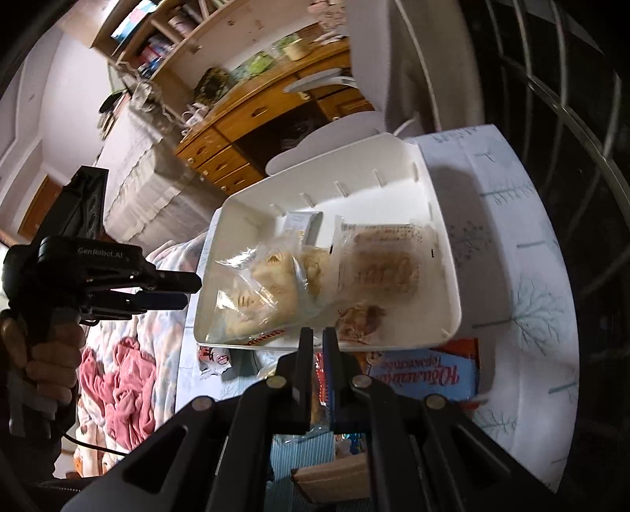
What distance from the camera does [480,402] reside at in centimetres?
17.8

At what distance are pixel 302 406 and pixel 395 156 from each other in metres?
0.317

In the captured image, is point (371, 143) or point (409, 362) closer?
point (409, 362)

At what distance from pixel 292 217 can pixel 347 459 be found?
349mm

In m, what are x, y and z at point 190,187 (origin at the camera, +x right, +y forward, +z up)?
(-0.793, 1.319, 0.526)

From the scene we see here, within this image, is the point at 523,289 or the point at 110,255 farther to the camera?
the point at 523,289

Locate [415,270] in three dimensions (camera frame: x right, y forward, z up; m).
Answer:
(0.103, 0.236, 0.001)

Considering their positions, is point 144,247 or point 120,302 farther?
point 144,247

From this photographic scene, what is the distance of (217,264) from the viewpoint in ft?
1.152

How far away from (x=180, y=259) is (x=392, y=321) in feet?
2.374

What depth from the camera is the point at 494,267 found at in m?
0.222

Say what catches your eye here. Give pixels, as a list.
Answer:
- tan paper packet (335, 481)

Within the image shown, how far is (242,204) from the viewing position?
400 mm

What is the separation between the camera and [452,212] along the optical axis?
0.274m

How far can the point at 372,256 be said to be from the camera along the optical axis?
0.250 metres

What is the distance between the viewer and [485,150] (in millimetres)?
272

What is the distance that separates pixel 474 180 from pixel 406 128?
10.47 inches

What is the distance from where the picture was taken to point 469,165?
27.9 cm
